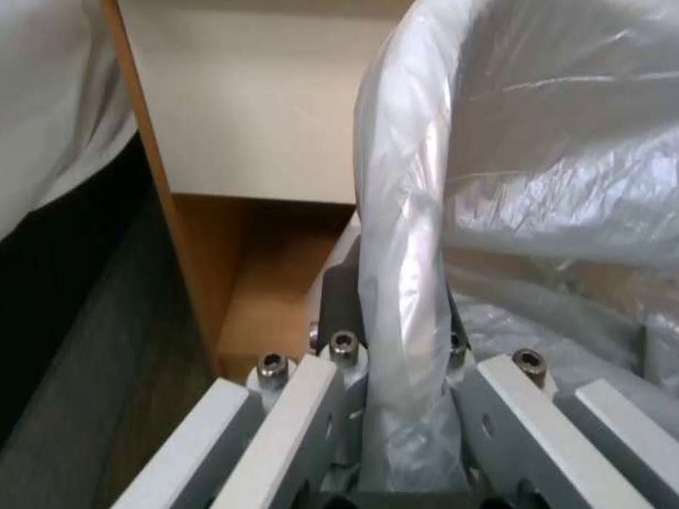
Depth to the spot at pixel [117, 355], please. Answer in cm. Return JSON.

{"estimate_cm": 50.2}

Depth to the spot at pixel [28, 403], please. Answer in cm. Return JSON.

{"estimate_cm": 35.9}

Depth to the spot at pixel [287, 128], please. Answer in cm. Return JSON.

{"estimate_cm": 30.2}

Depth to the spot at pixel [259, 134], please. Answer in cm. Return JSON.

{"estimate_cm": 30.7}

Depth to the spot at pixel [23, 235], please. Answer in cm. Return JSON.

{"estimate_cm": 30.1}

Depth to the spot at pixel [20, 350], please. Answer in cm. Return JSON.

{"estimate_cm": 31.6}

